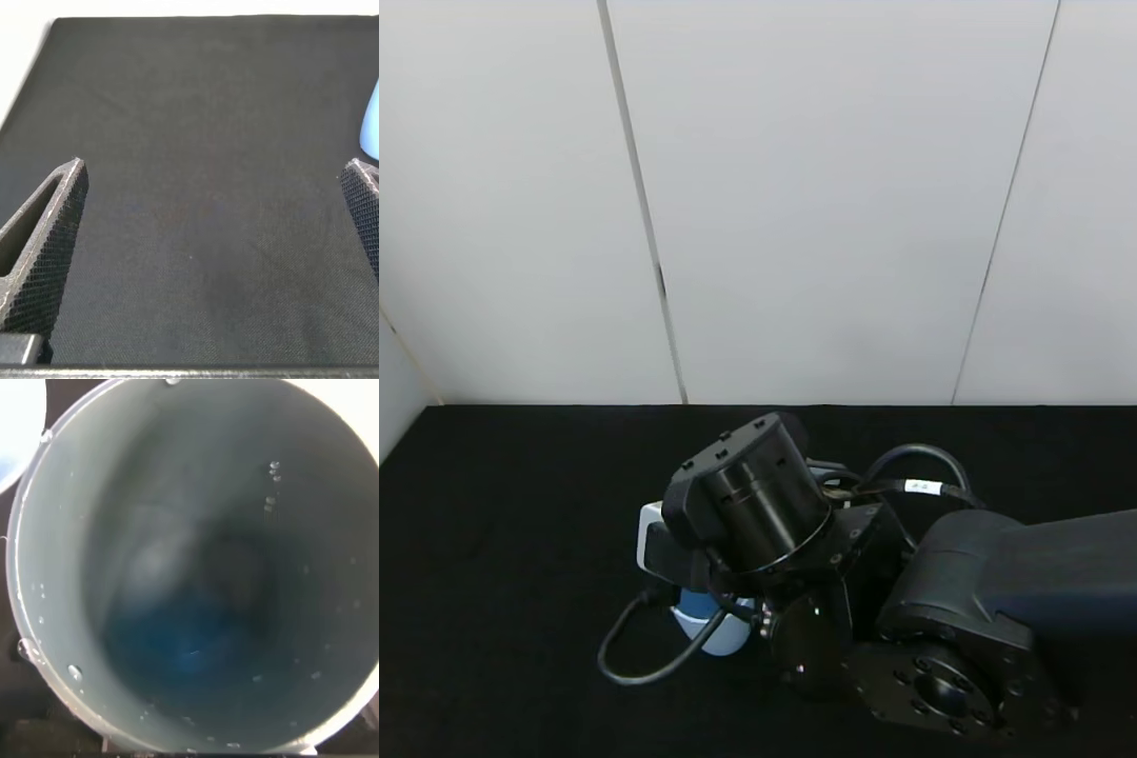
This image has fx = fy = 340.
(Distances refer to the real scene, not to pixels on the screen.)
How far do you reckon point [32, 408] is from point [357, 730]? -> 13.2 centimeters
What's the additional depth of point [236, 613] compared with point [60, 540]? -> 6.1 centimeters
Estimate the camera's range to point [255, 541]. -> 12.2 centimeters
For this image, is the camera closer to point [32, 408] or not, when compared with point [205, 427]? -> Nope
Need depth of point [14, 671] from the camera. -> 7.2 centimeters
